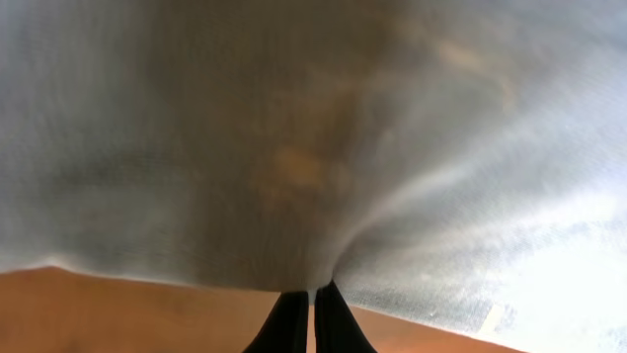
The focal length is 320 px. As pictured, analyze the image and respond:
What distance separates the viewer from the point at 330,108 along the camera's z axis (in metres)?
0.081

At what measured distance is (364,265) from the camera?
0.099 metres

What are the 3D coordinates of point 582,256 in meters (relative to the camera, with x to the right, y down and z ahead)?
(0.080, 0.024, 0.094)

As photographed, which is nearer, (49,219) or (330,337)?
(330,337)

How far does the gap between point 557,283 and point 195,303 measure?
0.378ft

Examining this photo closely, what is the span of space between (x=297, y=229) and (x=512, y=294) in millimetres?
72

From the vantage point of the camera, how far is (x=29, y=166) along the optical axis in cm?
8.8

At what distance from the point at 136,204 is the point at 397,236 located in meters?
0.077

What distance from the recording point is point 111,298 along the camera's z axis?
0.106 meters

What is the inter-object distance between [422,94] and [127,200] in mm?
86

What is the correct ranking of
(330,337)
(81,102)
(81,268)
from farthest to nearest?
(81,268), (81,102), (330,337)

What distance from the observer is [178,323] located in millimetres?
108

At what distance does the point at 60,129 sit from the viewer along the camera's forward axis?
3.28 inches

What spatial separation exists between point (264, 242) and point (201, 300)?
0.031 meters

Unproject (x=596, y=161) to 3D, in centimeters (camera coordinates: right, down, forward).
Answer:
(7.4, -0.4, 8.2)

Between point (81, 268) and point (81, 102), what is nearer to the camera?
point (81, 102)

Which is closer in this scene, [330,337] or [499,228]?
[330,337]

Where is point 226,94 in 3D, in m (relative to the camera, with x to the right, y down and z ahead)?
(-0.021, -0.020, 0.079)

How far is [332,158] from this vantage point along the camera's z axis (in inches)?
3.38

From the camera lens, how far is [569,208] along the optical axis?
88 millimetres

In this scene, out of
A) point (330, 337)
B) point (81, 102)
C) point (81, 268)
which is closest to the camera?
point (330, 337)

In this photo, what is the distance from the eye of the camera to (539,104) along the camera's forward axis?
0.256ft
